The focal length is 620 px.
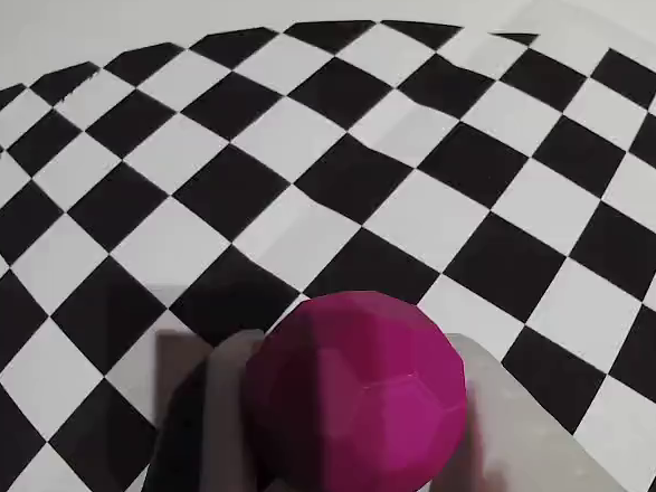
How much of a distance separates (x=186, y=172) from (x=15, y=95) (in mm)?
82

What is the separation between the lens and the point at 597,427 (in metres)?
0.103

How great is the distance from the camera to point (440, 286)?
0.122 m

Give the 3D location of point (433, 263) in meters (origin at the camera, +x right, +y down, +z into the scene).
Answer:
(0.022, 0.004, 0.126)

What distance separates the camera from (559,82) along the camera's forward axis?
6.10 inches

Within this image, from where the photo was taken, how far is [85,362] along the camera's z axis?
0.116 m

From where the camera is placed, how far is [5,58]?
183 millimetres

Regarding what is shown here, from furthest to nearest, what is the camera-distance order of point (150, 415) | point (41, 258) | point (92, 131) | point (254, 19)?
point (254, 19), point (92, 131), point (41, 258), point (150, 415)

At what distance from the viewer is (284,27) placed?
0.172 m

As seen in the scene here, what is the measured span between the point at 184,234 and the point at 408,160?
5.4 cm

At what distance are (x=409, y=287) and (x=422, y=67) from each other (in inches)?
2.68

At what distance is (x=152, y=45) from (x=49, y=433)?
120mm

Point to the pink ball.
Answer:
(358, 394)

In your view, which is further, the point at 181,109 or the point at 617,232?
the point at 181,109

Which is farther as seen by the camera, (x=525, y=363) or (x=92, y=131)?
(x=92, y=131)

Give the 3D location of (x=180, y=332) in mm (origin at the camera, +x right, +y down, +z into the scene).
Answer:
(-30, 17, 120)

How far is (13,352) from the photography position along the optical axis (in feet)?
0.385

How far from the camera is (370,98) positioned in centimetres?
15.3
